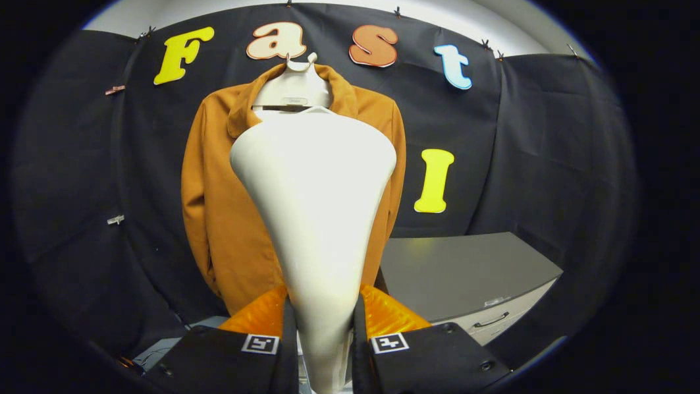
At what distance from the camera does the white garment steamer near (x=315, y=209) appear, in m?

0.097

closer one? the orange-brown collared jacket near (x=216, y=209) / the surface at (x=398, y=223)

orange-brown collared jacket near (x=216, y=209)

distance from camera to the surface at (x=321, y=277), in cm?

9.8

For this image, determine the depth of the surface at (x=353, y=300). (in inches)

4.2

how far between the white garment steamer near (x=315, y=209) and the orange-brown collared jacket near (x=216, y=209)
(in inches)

13.0

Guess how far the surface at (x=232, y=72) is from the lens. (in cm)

57.9

